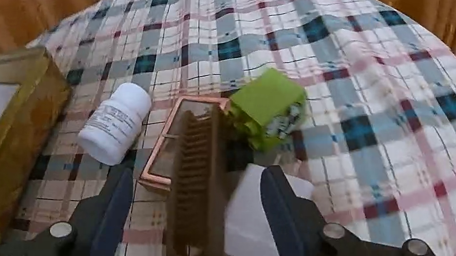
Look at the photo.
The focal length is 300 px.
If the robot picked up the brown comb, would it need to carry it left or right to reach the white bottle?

left

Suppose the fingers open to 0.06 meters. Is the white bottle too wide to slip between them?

no

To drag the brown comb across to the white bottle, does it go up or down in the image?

up

